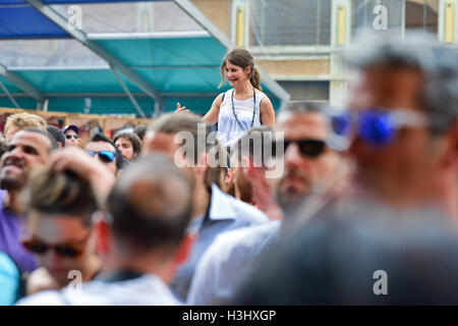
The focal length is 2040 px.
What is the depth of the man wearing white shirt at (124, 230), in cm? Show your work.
Opposite edges: (16, 304), (182, 304)
Actual size ≈ 32.5 cm
Apparent size = 182 − 16 = 166 px
Distance from the camera = focal length × actual size / apparent size = 2040 × 32.5 / 166 = 399.4 cm
